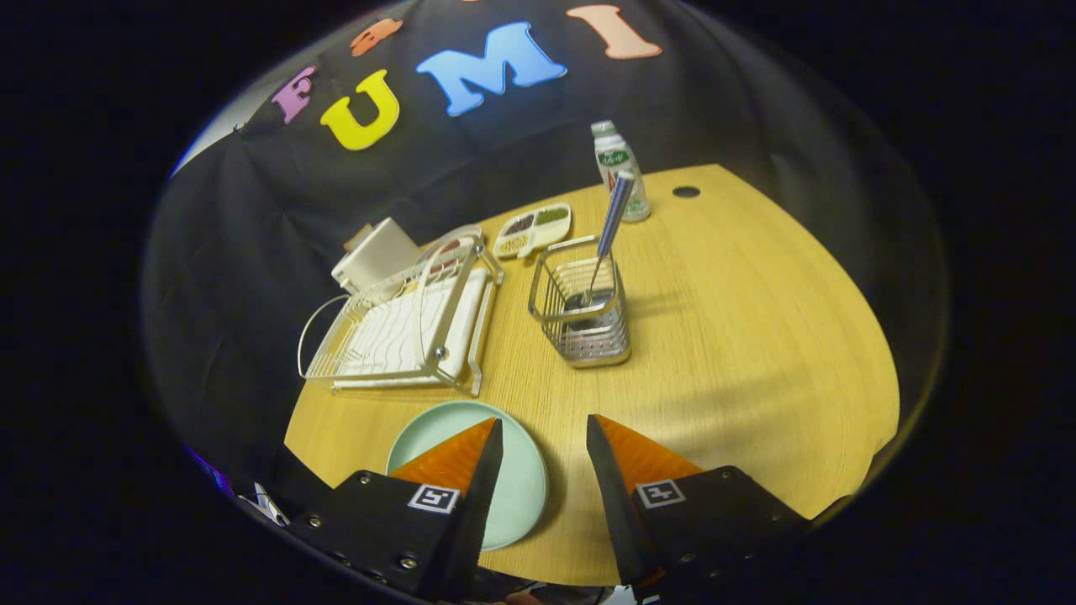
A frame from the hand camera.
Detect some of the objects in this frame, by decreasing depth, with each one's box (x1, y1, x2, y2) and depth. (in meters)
white plastic container: [493, 203, 572, 259], 0.509 m
white dish rack: [297, 234, 504, 397], 0.434 m
white plastic bottle: [591, 120, 651, 222], 0.320 m
mint green plate: [386, 401, 548, 551], 0.195 m
blue handled utensil: [583, 171, 636, 306], 0.175 m

